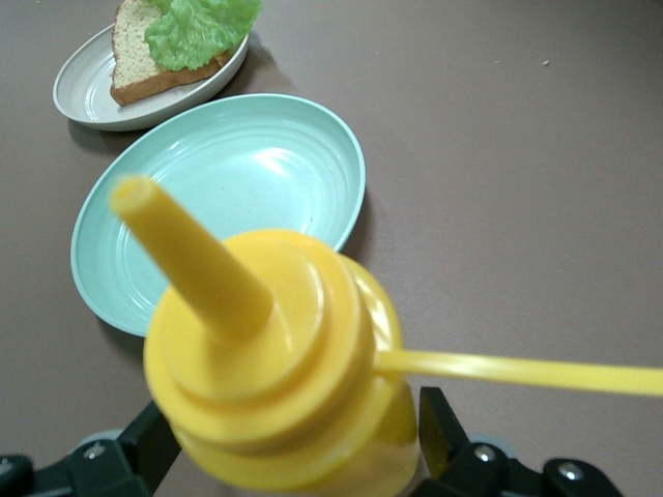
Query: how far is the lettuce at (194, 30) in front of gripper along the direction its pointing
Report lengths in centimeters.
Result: 23.0 cm.
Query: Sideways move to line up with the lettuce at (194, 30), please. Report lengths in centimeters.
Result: Left by 11.5 cm.
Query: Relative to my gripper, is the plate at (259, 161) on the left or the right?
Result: Left.
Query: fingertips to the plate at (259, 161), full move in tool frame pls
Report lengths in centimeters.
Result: Left by 4.3 cm / up by 11.0 cm / forward by 14.9 cm.
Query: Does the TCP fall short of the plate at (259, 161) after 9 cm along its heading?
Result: Yes.
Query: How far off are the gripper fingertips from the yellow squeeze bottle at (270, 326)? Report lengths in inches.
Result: 4.4 in.
